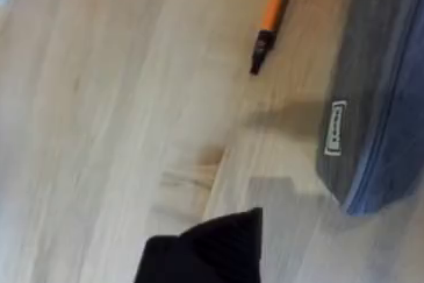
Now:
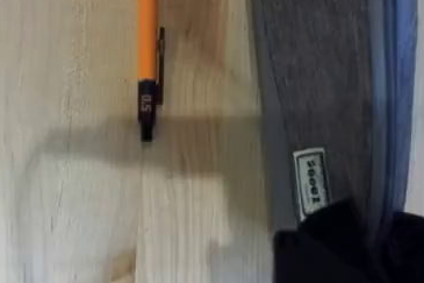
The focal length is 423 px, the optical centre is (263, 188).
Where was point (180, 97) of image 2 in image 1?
[285, 48]
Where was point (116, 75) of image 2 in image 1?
[247, 23]
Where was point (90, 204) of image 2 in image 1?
[205, 108]
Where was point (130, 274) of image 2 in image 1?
[216, 164]
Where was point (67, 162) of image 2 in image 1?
[199, 76]
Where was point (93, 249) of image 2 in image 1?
[198, 140]
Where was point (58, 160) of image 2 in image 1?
[194, 73]
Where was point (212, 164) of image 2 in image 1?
[293, 103]
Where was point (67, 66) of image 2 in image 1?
[217, 10]
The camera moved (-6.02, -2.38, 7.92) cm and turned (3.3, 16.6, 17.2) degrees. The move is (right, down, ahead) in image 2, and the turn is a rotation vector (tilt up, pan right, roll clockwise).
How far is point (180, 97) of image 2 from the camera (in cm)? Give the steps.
In image 1: (285, 48)
Lens distortion: small
Without the rotation = (285, 48) rotated by (-3.3, -16.6, -17.2) degrees = (122, 88)
Parallax in x = 122 - 180 = -58 px
Pixels from centre = 122 - 263 = -141 px
Depth = (focal length * move right - pixels from centre * move ahead) / parallax = (423 * (-6.02) - (-141) * 7.92) / (-58) = (-2546.46 - (-1116.72)) / (-58) = -1429.74 / (-58) = 24.7 cm
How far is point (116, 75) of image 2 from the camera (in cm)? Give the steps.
In image 1: (247, 23)
Lens distortion: small
Without the rotation = (247, 23) rotated by (-3.3, -16.6, -17.2) degrees = (74, 71)
Parallax in x = 74 - 116 = -42 px
Pixels from centre = 74 - 263 = -189 px
Depth = (focal length * move right - pixels from centre * move ahead) / parallax = (423 * (-6.02) - (-189) * 7.92) / (-42) = (-2546.46 - (-1496.88)) / (-42) = -1049.58 / (-42) = 25.0 cm
